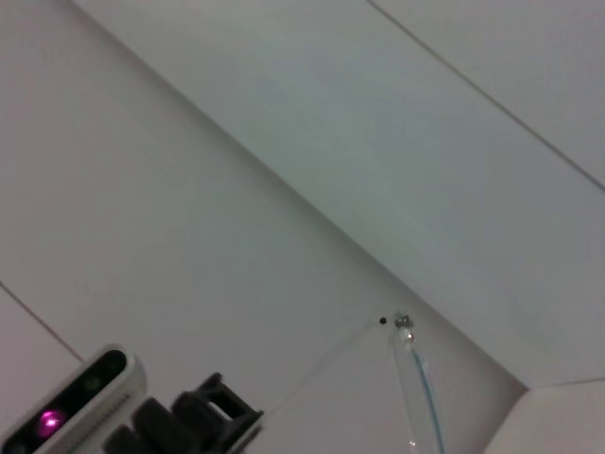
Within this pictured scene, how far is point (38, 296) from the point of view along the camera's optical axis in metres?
0.656

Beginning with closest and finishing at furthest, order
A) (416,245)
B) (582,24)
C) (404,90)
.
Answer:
1. (582,24)
2. (404,90)
3. (416,245)

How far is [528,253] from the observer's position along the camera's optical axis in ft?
1.605

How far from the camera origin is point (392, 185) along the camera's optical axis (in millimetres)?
549

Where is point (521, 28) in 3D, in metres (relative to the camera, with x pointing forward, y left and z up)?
(0.343, -0.126, 0.118)

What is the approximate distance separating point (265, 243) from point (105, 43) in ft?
1.062

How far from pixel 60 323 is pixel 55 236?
10.1cm

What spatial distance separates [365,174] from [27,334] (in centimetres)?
41.5

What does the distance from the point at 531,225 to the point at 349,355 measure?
0.299m

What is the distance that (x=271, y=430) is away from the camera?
65.8 cm

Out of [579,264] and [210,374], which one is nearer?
[579,264]

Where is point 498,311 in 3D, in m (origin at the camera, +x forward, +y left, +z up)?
(0.588, -0.194, -0.085)

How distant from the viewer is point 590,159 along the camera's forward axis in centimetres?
37.9

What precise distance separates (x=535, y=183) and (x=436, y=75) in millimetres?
108

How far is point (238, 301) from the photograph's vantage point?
680 mm

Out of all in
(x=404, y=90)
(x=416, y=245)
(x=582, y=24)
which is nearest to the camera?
(x=582, y=24)

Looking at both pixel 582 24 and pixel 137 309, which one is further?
pixel 137 309

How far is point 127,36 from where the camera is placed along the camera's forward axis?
688mm

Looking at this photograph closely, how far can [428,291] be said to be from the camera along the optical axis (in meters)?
0.656

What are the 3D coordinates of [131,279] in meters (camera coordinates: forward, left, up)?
(0.671, 0.207, -0.060)

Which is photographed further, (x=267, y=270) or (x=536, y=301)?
(x=267, y=270)

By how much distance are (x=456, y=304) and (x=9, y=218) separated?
51.9 cm

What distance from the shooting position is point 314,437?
26.06 inches
